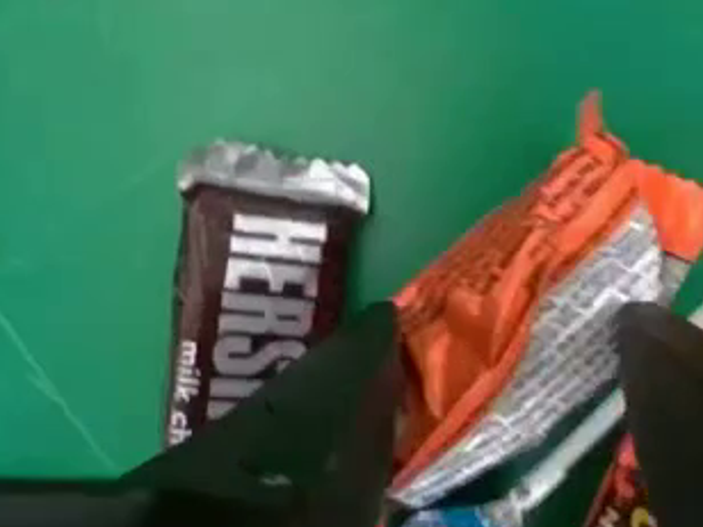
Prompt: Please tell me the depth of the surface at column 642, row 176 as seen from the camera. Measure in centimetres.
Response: 10.7

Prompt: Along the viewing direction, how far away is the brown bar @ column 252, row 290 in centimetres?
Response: 11.6

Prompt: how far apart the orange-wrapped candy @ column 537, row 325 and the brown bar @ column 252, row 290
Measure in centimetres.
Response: 4.3

